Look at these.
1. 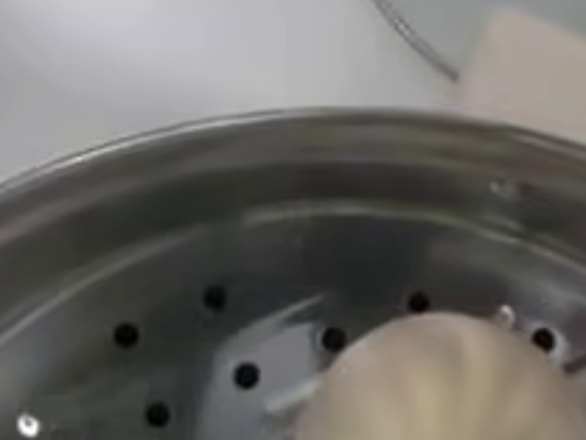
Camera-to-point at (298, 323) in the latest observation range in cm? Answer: about 26.8cm
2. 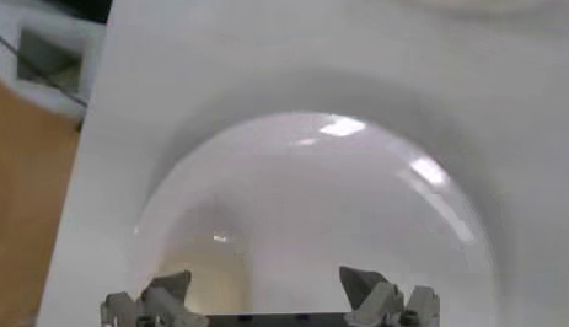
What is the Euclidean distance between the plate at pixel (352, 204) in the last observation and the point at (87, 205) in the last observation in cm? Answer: about 25.0cm
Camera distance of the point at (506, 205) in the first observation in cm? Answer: about 25.1cm
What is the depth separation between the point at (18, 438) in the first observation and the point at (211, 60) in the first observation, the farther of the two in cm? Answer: about 15.4cm
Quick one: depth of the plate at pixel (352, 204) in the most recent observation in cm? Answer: about 36.5cm
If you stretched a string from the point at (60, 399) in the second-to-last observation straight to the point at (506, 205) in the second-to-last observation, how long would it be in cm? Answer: about 13.6cm
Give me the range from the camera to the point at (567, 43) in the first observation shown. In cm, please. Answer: about 40.6cm
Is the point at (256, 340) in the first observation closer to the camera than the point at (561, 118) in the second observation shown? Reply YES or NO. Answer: YES
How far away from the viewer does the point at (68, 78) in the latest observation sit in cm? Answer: about 96.2cm
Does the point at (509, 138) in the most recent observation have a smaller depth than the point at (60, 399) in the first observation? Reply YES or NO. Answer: NO
